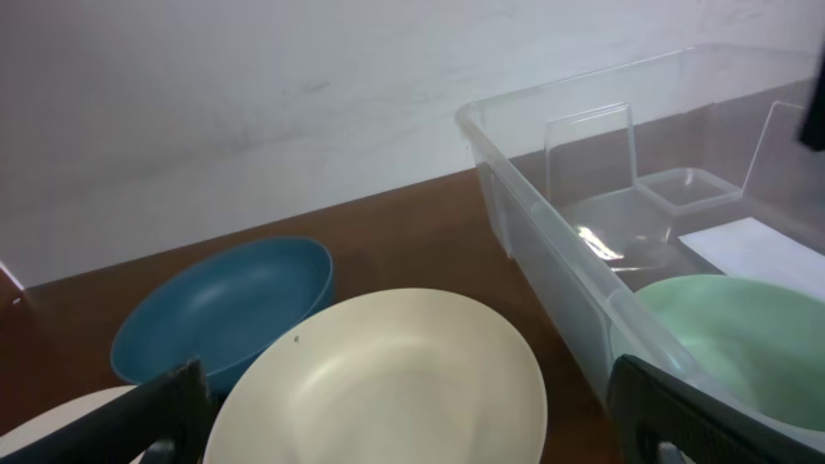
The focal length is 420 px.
Measured sideways from the fingers, the position of the round cream shallow bowl at x=400, y=380 is one centimetre left.
Straight-line range from the fingertips to the mint green bowl at x=745, y=324: twenty-six centimetres.
Relative to the camera, the round cream shallow bowl at x=400, y=380 sits at a depth of thirty-one centimetres.
